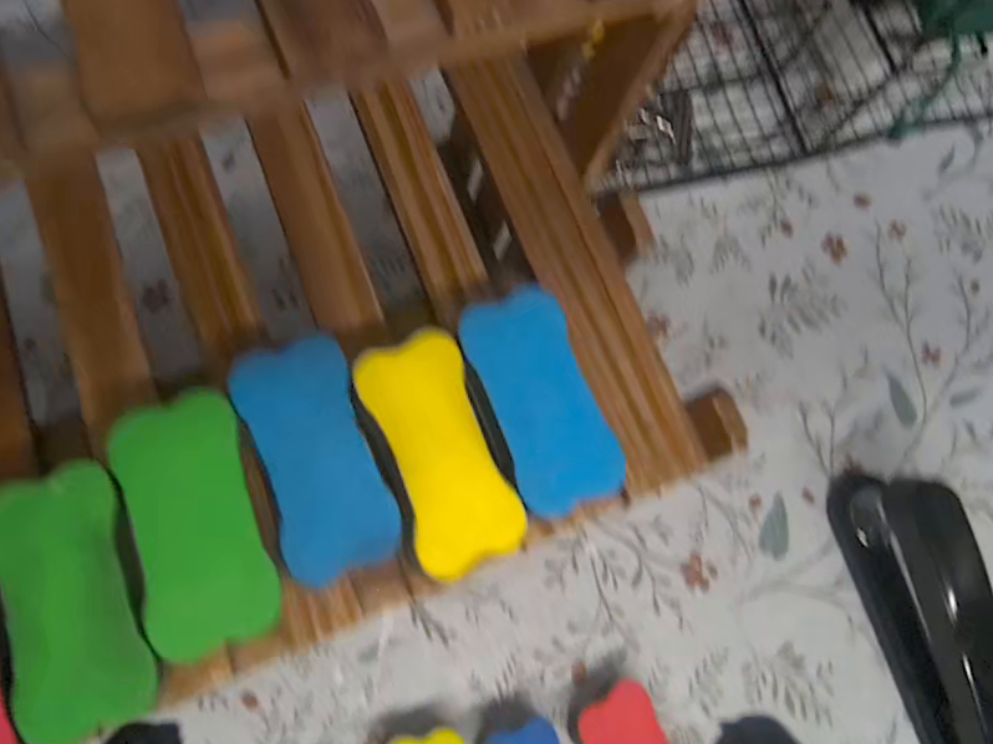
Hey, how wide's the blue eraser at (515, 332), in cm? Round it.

3

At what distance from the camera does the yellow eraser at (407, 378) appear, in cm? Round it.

27

